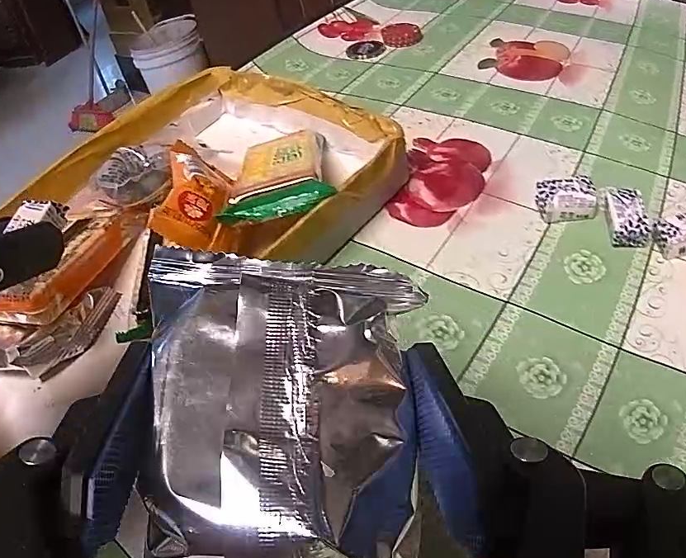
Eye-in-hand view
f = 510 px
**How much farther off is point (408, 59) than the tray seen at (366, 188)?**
15.0 centimeters

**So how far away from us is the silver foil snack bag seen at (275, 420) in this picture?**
9.8 centimeters

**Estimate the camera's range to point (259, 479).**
9.1 centimeters

